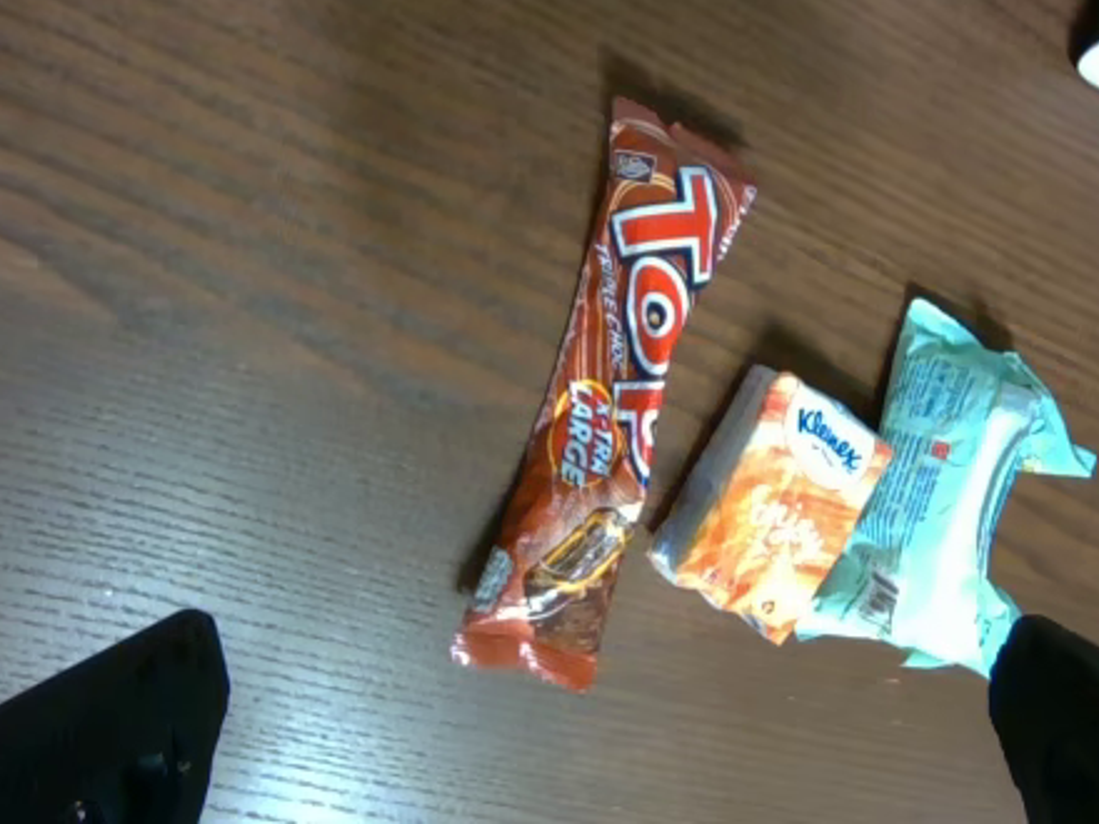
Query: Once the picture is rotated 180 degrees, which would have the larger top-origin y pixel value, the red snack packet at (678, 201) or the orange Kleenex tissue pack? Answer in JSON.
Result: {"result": "the red snack packet"}
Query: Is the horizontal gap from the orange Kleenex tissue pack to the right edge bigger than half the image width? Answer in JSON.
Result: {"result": "no"}
